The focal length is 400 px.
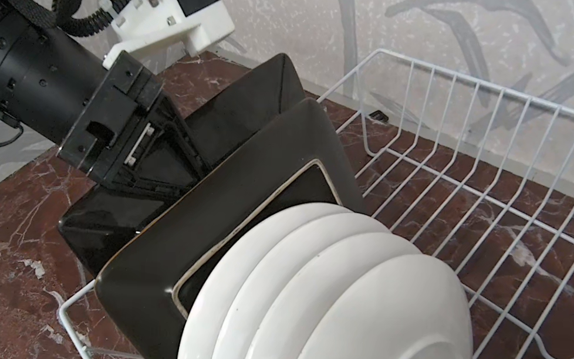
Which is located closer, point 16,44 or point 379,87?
point 16,44

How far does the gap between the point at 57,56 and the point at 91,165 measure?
0.059 meters

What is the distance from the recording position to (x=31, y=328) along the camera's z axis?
0.438m

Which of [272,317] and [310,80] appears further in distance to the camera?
[310,80]

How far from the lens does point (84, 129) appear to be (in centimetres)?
20.1

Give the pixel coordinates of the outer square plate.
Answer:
(246, 104)

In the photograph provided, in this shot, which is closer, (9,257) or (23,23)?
(23,23)

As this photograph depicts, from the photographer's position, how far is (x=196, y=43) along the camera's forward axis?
0.861 ft

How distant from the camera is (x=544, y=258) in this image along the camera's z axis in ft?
1.393

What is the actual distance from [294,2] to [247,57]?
182mm

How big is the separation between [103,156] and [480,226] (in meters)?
0.403

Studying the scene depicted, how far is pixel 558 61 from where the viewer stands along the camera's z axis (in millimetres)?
453

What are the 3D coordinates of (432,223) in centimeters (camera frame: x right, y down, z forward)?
(16.6, 4.9, 47.0)

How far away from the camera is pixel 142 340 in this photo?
0.235 m

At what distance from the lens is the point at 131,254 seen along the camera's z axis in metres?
0.230

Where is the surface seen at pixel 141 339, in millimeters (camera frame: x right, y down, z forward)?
(-91, 93, 235)

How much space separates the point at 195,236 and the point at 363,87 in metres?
0.476

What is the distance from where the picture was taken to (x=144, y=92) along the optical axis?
21.9 centimetres
